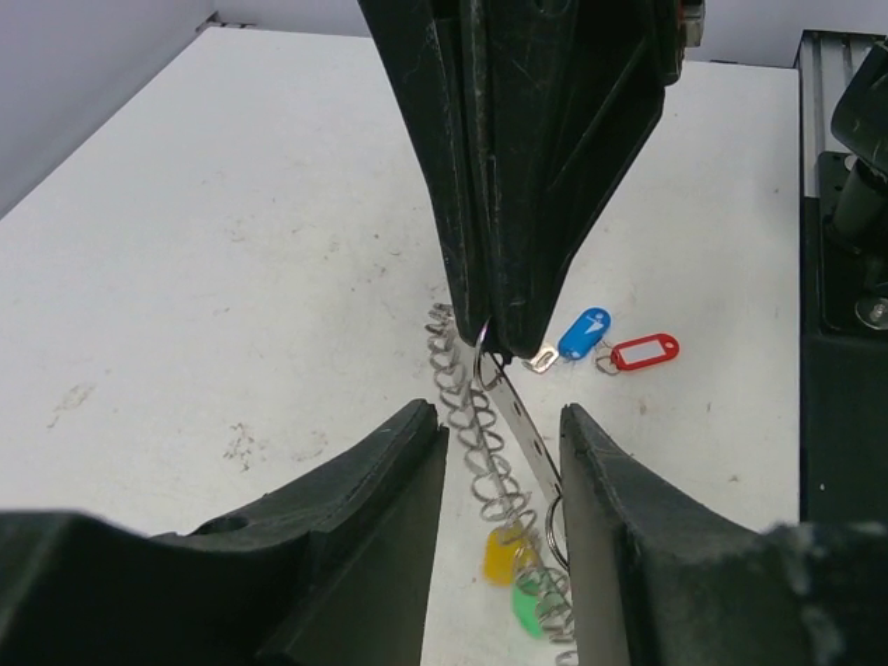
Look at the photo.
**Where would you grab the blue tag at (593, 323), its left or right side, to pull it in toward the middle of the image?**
Left.

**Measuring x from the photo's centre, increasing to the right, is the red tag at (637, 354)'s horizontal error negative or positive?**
Positive.

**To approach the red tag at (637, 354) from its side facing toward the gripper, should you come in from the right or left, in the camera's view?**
Left.

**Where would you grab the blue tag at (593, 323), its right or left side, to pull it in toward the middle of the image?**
Left.

